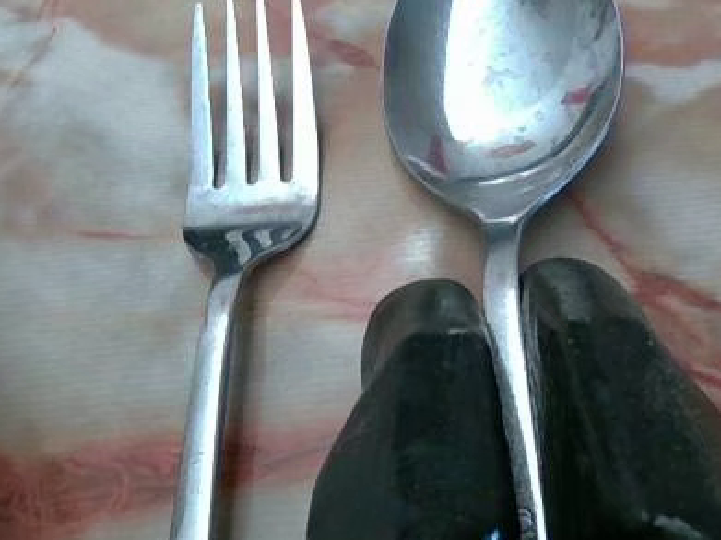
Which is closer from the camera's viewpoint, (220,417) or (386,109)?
(220,417)

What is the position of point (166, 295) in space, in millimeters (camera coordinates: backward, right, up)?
(-122, -31, -5)

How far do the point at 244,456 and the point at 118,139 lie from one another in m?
0.079

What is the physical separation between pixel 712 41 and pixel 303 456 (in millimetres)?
112

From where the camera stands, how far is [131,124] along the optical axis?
154 millimetres

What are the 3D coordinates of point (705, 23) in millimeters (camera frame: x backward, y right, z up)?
(-147, 68, 49)

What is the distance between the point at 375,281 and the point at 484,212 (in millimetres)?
22

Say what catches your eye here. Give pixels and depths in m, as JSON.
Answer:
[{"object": "fork", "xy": [231, 260], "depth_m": 0.122}, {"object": "spoon", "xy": [504, 56], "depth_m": 0.127}]

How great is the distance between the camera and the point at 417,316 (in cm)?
9.6

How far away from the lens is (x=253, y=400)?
106mm

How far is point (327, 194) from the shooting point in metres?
0.130

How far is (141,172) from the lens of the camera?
0.474 ft

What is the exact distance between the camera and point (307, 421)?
0.103m

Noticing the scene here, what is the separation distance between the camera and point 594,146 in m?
0.122

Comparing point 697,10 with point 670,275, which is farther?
point 697,10

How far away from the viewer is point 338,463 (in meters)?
0.074

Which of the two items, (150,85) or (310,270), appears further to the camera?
(150,85)

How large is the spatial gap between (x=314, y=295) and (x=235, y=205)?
0.025 m
